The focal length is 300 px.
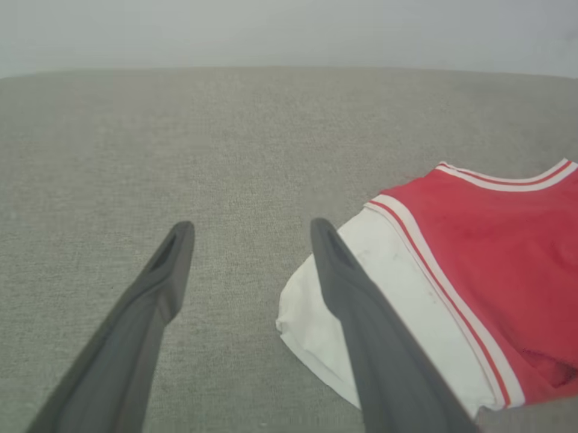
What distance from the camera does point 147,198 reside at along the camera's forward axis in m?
0.231

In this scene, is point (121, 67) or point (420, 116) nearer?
point (420, 116)

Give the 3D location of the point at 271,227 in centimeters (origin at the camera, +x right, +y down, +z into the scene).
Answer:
(-1.4, 0.8, 22.8)

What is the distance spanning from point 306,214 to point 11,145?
0.954ft

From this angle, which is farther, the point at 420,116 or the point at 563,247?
the point at 420,116

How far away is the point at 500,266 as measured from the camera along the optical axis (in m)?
0.222

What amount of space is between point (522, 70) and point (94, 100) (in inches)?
34.65

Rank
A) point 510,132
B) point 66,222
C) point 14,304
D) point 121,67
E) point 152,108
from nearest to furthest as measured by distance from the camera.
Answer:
point 14,304
point 66,222
point 152,108
point 510,132
point 121,67

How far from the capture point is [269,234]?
225mm

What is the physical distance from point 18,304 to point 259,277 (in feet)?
0.519

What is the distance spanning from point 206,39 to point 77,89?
282 mm

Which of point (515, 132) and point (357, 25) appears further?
point (357, 25)

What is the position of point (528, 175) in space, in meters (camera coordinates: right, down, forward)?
(0.239, -0.041, 0.303)

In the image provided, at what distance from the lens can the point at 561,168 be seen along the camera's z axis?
31.0cm

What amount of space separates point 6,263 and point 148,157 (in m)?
0.133

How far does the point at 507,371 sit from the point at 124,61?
2.240ft

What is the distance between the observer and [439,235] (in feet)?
0.751

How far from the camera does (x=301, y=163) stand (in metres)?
0.273

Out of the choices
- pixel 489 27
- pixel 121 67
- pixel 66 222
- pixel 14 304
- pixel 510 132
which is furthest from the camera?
pixel 489 27

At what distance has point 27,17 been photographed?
436 mm

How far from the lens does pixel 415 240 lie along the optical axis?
222mm

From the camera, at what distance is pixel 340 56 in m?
0.594

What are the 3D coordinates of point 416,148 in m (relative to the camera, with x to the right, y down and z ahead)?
(0.130, -0.069, 0.307)
